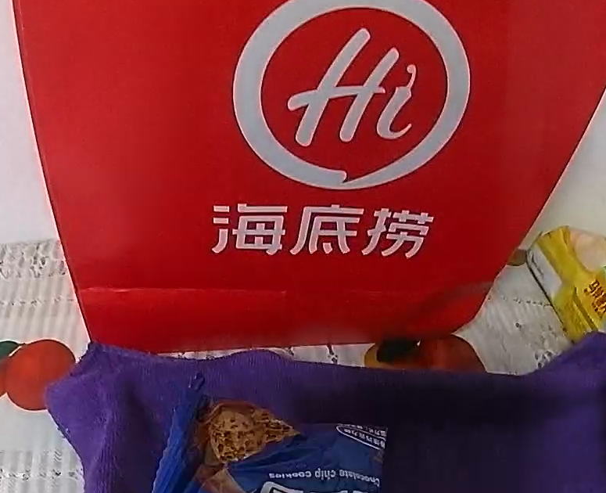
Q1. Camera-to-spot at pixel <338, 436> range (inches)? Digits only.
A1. 4.6

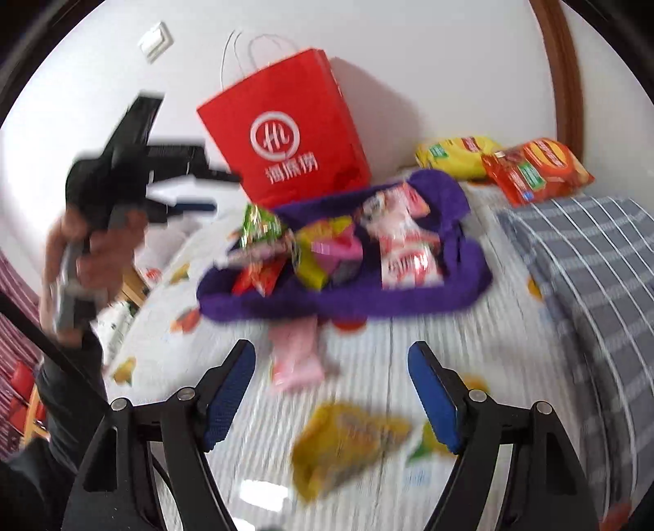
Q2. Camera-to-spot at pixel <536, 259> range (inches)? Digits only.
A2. 7.2

